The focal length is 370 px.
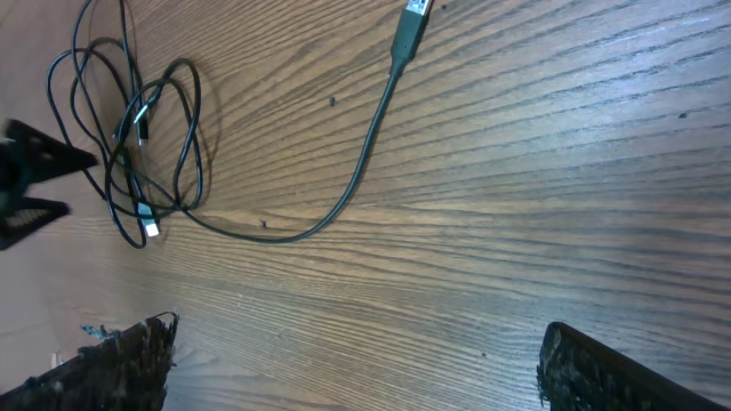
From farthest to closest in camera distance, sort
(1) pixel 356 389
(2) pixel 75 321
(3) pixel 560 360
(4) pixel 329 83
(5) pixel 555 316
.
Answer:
(2) pixel 75 321
(1) pixel 356 389
(4) pixel 329 83
(5) pixel 555 316
(3) pixel 560 360

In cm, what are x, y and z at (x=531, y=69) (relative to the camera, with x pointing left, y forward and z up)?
(-8.4, 18.4, 6.7)

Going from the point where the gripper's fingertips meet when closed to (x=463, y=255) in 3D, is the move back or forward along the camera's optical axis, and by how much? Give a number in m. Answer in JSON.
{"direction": "forward", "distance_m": 0.125}

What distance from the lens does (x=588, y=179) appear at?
176 millimetres

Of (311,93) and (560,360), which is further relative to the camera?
(311,93)

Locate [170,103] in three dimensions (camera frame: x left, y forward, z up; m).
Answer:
(0.200, 0.383, 0.105)

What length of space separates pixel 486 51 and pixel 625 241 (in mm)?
116

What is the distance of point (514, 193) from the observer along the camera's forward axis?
197 mm

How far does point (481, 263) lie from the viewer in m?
0.214

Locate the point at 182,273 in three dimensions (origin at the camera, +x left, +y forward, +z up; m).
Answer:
(0.206, 0.422, -0.080)

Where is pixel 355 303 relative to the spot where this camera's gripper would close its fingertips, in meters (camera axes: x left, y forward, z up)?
(0.005, 0.180, -0.039)

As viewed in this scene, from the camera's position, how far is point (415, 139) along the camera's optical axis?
227 mm

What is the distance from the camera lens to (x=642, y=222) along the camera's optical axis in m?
0.167

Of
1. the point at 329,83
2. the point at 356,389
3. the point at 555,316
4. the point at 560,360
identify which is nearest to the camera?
the point at 560,360

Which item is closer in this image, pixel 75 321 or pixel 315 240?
pixel 315 240

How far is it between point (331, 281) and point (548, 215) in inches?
6.42

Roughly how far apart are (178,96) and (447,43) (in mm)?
287

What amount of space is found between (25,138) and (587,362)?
0.454 meters

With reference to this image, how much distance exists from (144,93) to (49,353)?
2.422ft

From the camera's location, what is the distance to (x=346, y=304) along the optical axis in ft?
0.919

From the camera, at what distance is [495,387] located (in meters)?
0.220

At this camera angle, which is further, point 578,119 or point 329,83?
point 329,83

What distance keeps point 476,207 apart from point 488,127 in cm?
4.5

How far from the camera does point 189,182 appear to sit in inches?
15.15

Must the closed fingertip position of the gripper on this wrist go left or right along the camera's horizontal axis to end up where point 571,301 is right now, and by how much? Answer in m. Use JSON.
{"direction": "right", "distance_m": 0.108}

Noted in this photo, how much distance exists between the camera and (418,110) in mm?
222

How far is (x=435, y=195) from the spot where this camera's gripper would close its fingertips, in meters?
0.142
